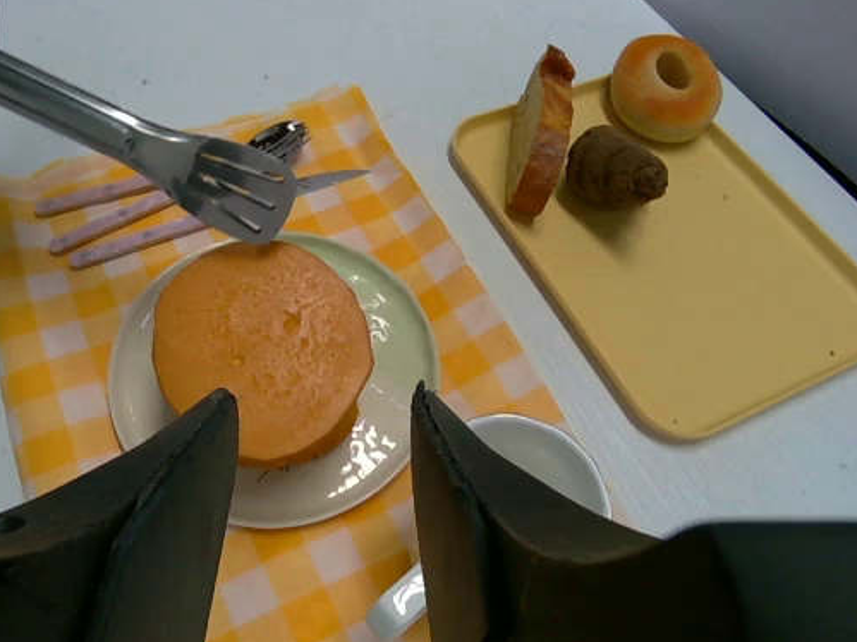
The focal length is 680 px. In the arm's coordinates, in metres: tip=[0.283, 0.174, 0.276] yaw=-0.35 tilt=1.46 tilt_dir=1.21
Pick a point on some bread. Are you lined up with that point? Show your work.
Bread: pixel (263, 347)
Spot straight below the gripper: (318, 614)
Error right in the picture ≈ -0.032 m
Error up in the picture ≈ 0.110 m
Picture right, in the arm's axes = (cos(yaw), sin(yaw)) = (cos(-0.35), sin(-0.35)) = (0.939, -0.343)
Picture up, in the arm's axes = (-sin(yaw), cos(yaw)) = (0.343, 0.939)
Move = error right * picture right + error up * picture up = -0.032 * (0.939, -0.343) + 0.110 * (0.343, 0.939) = (0.008, 0.114) m
Goal = tip + move = (0.283, 0.174) + (0.008, 0.114) = (0.291, 0.288) m
Length of the move = sqrt(0.008^2 + 0.114^2) = 0.114 m
Lined up (within 0.02 m)? 0.114 >= 0.02, so no
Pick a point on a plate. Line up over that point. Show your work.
Plate: pixel (399, 330)
Spot straight below the gripper: (318, 614)
Error right in the picture ≈ 0.048 m
Error up in the picture ≈ 0.179 m
Picture right, in the arm's axes = (cos(yaw), sin(yaw)) = (cos(-0.35), sin(-0.35)) = (0.939, -0.343)
Picture up, in the arm's axes = (-sin(yaw), cos(yaw)) = (0.343, 0.939)
Move = error right * picture right + error up * picture up = 0.048 * (0.939, -0.343) + 0.179 * (0.343, 0.939) = (0.106, 0.152) m
Goal = tip + move = (0.283, 0.174) + (0.106, 0.152) = (0.389, 0.326) m
Length of the move = sqrt(0.106^2 + 0.152^2) = 0.185 m
Lined up already (within 0.02 m)? 0.185 >= 0.02, so no
